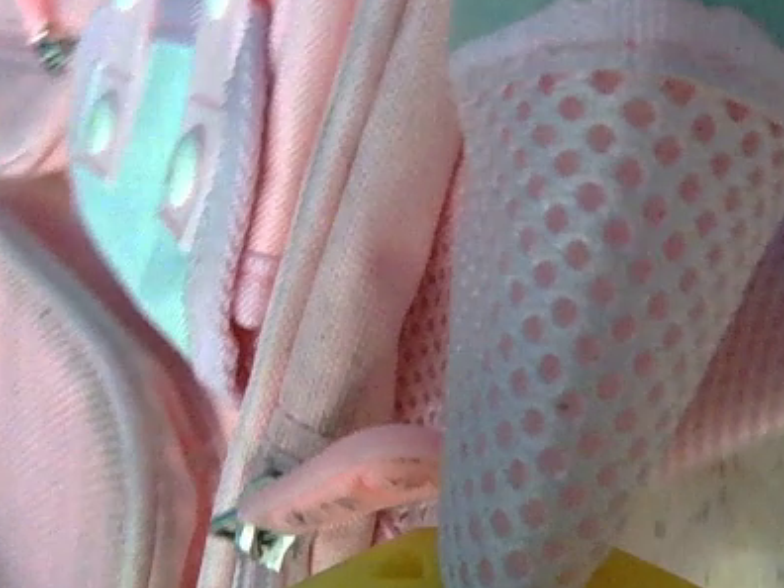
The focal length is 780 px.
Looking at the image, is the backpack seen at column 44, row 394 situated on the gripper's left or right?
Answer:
left
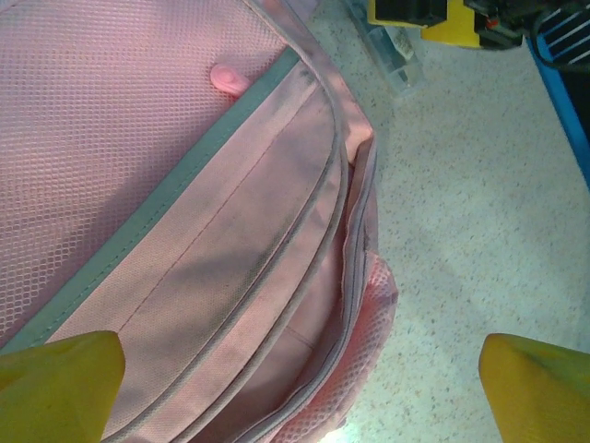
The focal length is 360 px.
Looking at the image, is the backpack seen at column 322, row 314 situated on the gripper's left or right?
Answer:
right
